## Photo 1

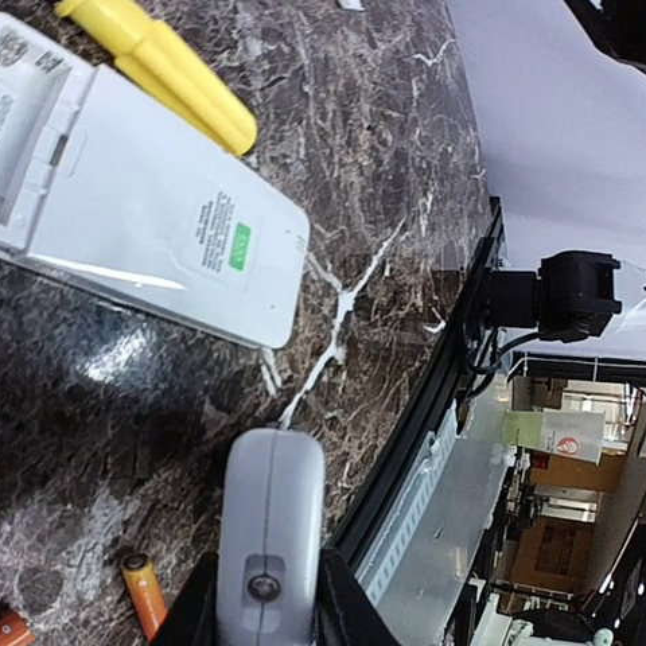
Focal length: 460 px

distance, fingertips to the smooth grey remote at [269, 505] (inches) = 1.3
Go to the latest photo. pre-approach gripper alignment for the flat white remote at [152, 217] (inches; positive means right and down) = [-1.2, -2.6]
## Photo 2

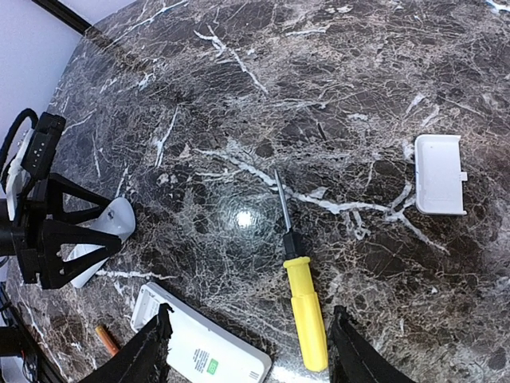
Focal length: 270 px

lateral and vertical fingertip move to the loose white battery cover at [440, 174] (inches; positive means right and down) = [5.2, -1.2]
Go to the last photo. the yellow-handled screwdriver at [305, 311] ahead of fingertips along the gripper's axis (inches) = 2.0
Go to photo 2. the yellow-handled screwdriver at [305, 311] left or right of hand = right
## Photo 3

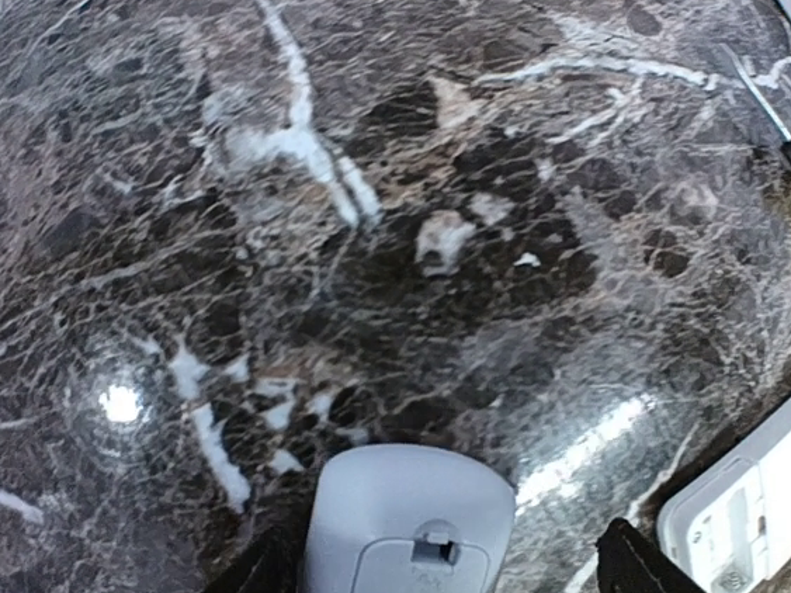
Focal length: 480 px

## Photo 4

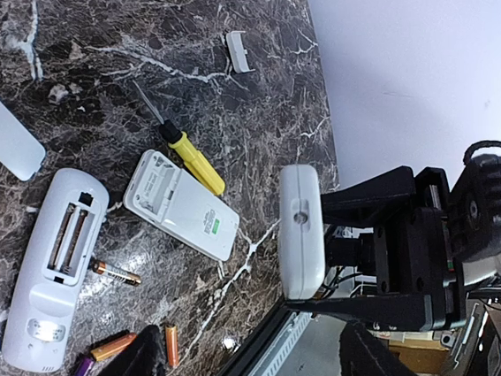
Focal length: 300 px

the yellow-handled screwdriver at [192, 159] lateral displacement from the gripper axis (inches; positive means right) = -2.1
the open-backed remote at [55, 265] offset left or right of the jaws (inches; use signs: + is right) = -4.9
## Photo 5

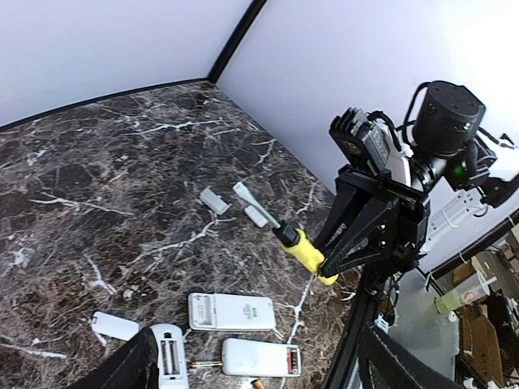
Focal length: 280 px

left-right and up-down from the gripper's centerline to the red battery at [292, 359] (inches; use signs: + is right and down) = [2.3, 11.9]
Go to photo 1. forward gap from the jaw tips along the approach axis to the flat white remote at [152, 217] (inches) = 2.2
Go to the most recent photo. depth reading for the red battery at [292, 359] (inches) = 15.1
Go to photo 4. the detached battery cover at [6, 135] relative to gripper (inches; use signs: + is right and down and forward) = [-5.9, -2.0, 3.2]
